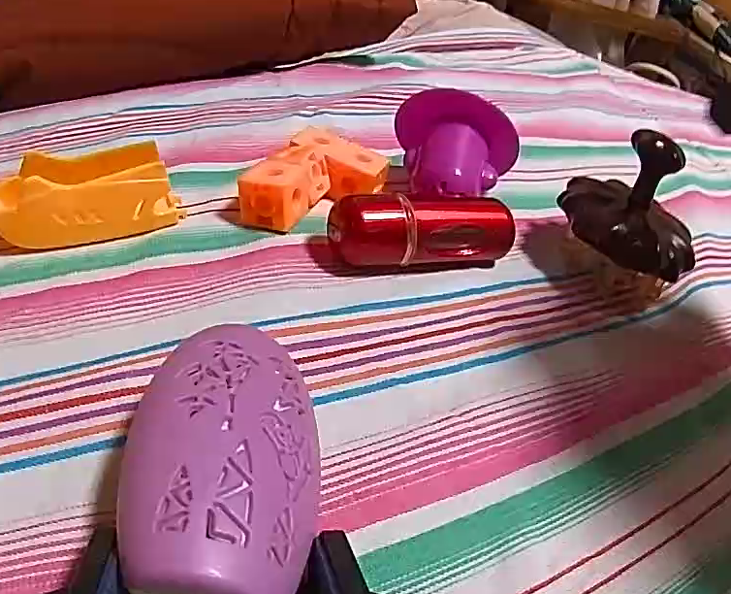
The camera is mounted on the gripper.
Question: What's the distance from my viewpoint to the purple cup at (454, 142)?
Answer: 247 mm

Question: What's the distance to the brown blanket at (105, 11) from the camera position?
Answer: 299 mm

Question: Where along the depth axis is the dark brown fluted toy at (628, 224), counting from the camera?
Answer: 215 mm

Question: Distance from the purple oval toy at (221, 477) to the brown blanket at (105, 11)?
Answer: 306 mm

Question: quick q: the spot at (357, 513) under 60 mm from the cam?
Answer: no

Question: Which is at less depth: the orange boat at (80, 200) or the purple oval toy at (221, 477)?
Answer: the purple oval toy

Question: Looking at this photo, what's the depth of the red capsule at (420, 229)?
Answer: 208 mm

